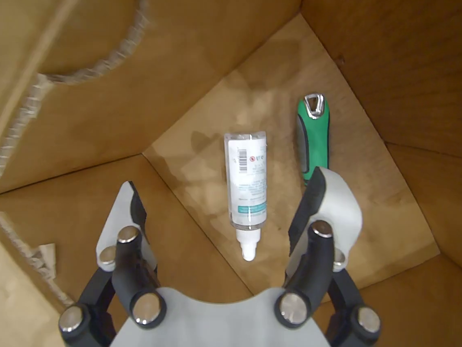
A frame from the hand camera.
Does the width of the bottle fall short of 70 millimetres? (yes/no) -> yes
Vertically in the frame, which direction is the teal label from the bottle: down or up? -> down
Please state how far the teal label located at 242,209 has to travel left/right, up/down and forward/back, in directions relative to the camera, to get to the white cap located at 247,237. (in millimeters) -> right: 6, down: 32 and forward: 11
